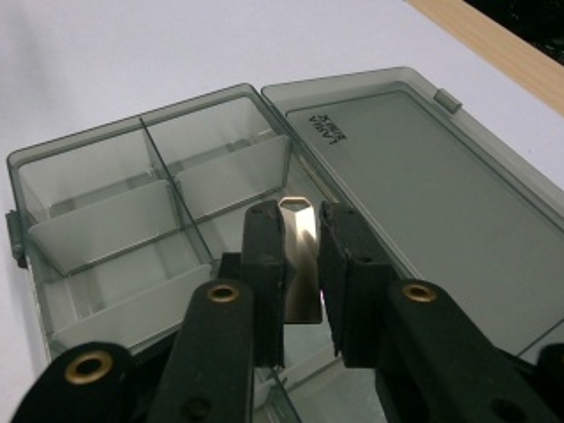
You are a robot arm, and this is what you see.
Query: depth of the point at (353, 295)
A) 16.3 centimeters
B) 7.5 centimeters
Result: B
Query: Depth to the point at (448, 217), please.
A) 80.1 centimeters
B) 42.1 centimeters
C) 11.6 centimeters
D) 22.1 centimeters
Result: D
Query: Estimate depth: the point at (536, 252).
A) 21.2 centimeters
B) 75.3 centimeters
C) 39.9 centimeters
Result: A
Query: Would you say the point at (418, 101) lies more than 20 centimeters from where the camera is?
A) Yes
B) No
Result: A
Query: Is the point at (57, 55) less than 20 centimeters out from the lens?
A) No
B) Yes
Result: A
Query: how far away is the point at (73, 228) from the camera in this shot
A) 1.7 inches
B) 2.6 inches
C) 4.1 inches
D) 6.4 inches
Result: D
